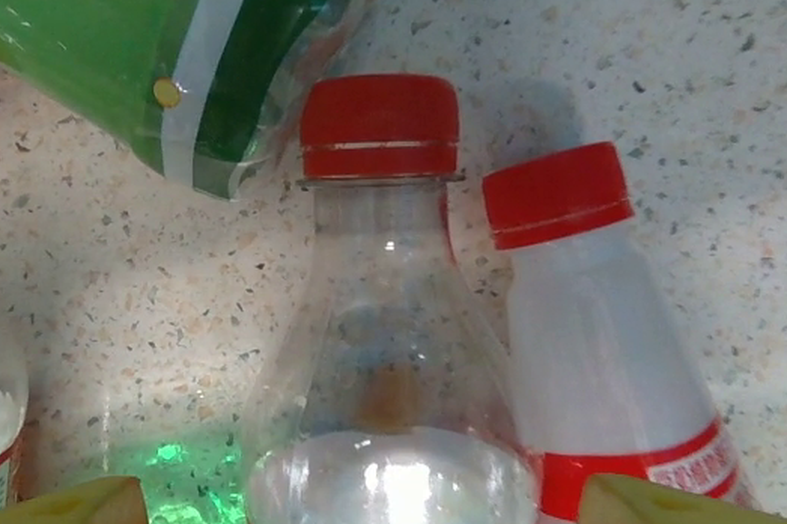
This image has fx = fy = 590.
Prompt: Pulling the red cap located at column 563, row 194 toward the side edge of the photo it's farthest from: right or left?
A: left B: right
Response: A

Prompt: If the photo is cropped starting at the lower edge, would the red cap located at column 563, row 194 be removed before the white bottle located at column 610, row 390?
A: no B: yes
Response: A

